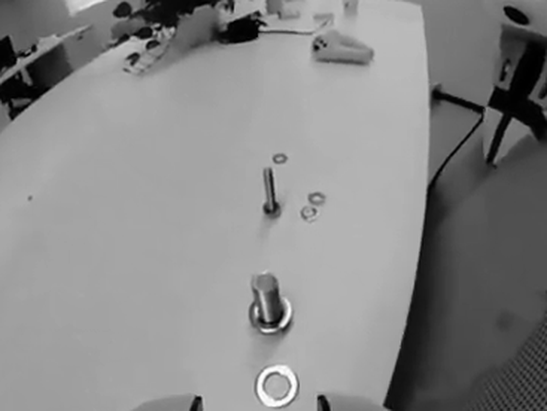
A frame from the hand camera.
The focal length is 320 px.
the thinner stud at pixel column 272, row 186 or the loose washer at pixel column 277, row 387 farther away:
The thinner stud
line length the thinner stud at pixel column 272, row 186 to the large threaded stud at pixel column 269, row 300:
133 mm
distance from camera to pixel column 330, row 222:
337 mm
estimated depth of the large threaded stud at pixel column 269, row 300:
224 mm
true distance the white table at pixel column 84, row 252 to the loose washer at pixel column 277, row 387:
284 mm
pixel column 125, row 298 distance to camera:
291 mm
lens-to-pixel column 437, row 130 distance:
1647 mm
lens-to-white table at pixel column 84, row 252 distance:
339 mm
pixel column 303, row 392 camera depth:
218 mm
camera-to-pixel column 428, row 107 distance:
501 mm
